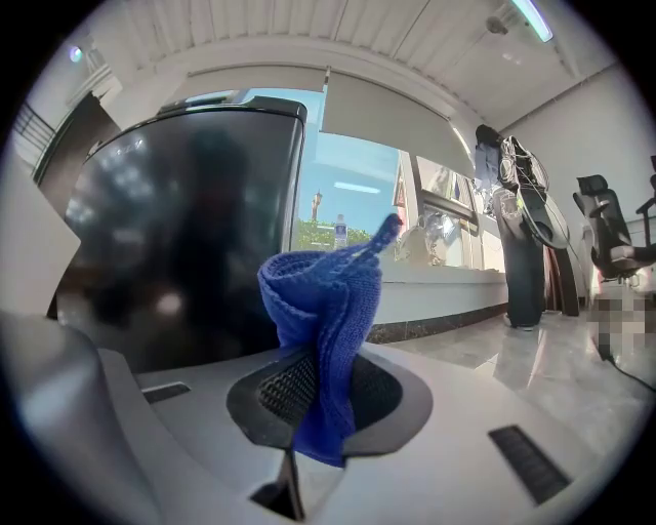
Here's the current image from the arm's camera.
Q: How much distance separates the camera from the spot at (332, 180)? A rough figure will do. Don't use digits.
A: One thousand fourteen millimetres.
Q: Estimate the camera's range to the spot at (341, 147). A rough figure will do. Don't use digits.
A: One thousand twenty-eight millimetres.
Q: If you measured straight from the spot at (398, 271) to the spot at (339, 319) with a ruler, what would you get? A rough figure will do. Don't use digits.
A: Six hundred ninety-four millimetres.
